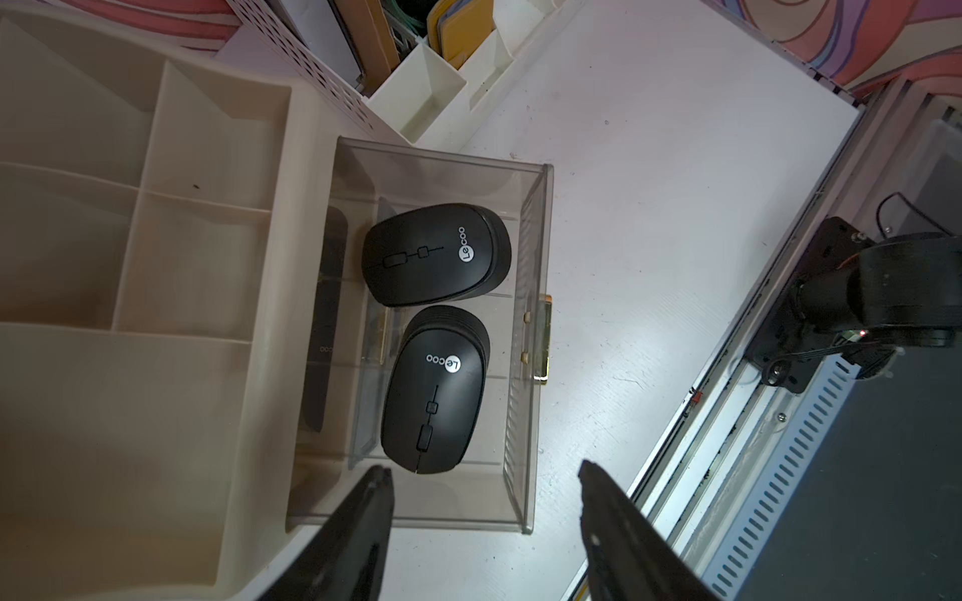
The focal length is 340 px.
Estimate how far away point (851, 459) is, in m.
0.38
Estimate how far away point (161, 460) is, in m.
0.15
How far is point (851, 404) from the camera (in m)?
0.38
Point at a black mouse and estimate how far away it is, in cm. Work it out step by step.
Pixel: (436, 386)
Opposite edges: (390, 378), (480, 401)
Size in the image = √((480 - 390)² + (401 - 378)²) = 93 px
Real size ≈ 6.0 cm
Distance = focal length · real size / size in the image = 340 · 6.0 / 93 = 21.9 cm
